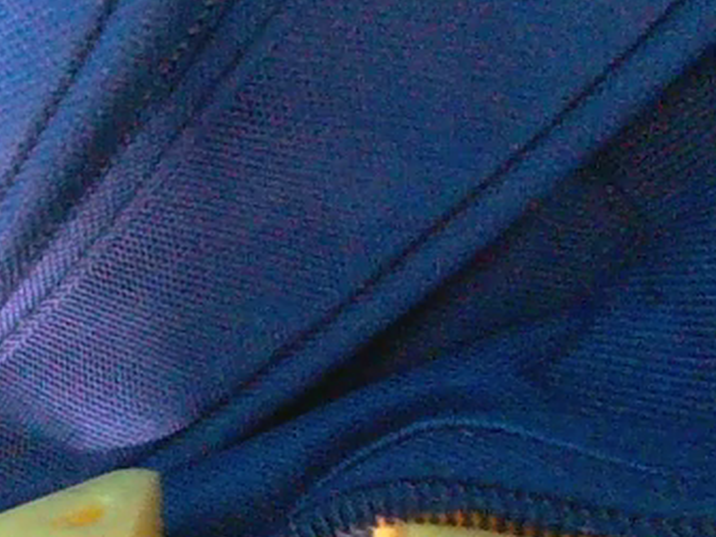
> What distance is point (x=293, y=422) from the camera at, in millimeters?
About 103 millimeters.
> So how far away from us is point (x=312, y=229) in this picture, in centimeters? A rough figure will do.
I'd say 10 centimeters.
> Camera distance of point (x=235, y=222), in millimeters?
Estimated at 95 millimeters.
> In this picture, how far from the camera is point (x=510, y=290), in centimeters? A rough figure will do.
Around 10 centimeters.
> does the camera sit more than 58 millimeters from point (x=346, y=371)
Yes.
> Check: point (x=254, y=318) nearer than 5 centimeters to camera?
No.
